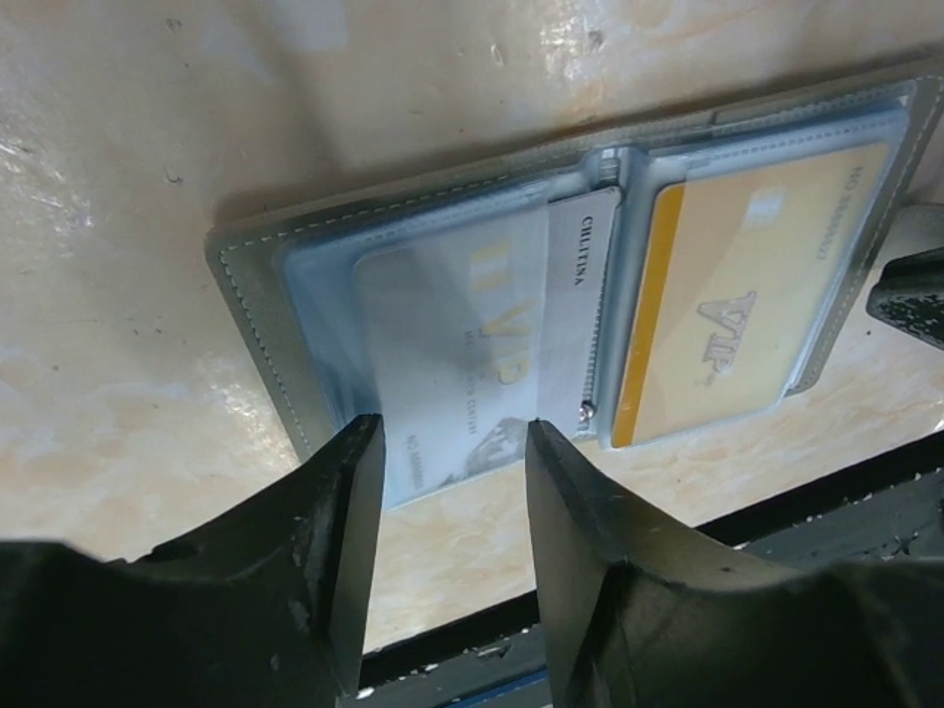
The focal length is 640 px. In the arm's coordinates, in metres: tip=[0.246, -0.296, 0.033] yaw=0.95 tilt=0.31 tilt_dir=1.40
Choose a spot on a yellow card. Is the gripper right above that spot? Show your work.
Yellow card: pixel (754, 229)
Going straight down, the gripper lands at: (440, 411)
Error right in the picture: about 0.070 m
Error up in the picture: about 0.041 m
Picture right, in the arm's axes = (cos(yaw), sin(yaw)) = (cos(0.95), sin(0.95)) = (0.582, 0.813)
Picture up, in the arm's axes = (-sin(yaw), cos(yaw)) = (-0.813, 0.582)
Move = error right * picture right + error up * picture up = 0.070 * (0.582, 0.813) + 0.041 * (-0.813, 0.582) = (0.007, 0.081) m
New position = tip + move = (0.246, -0.296) + (0.007, 0.081) = (0.253, -0.215) m
Distance to move = sqrt(0.007^2 + 0.081^2) = 0.081 m
Lined up (within 0.02 m)? 0.081 >= 0.02, so no
